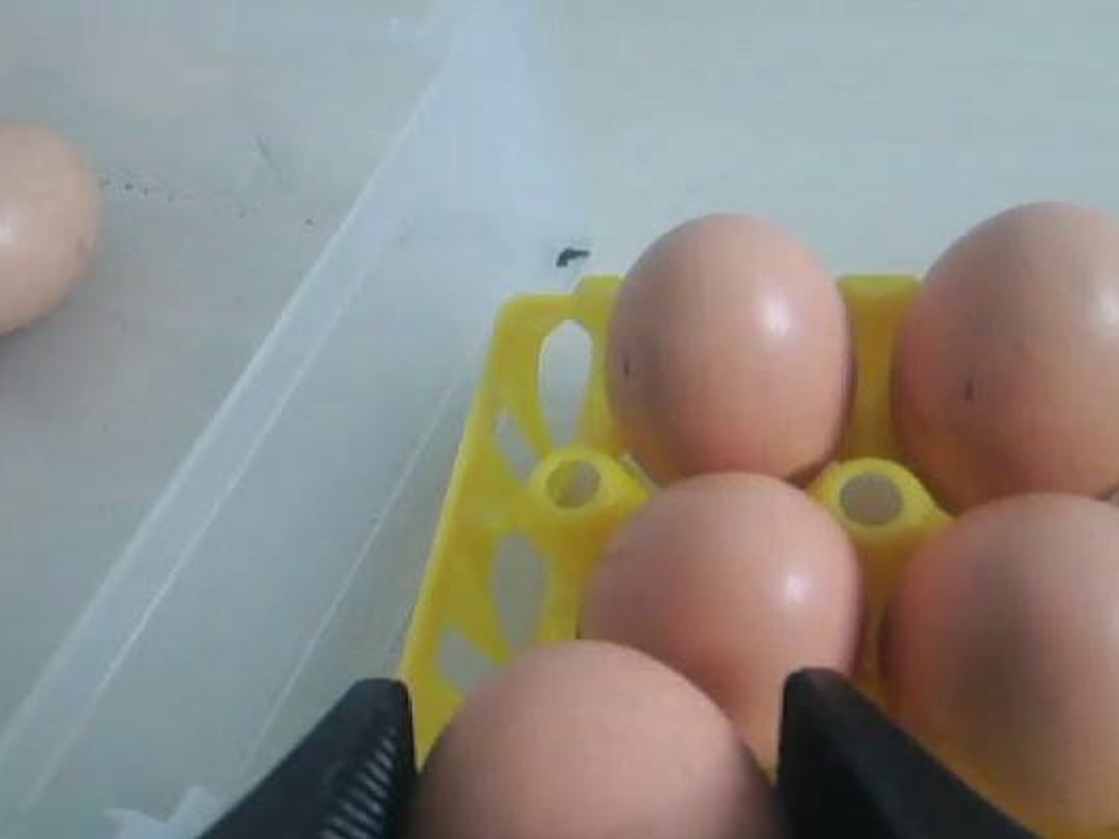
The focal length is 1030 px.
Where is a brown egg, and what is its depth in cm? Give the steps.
Location: (733, 358)
Edge pixels: (606, 350), (852, 346)
Size in pixels = √((852 - 606)² + (350 - 346)²) = 246 px
Physical size ≈ 3.9 cm
Distance = focal length × physical size / size in pixels = 1030 × 3.9 / 246 = 16.3 cm
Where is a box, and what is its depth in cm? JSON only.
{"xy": [324, 282], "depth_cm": 16.9}
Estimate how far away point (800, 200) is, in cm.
26.2
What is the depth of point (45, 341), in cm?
27.3
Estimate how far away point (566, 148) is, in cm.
28.5
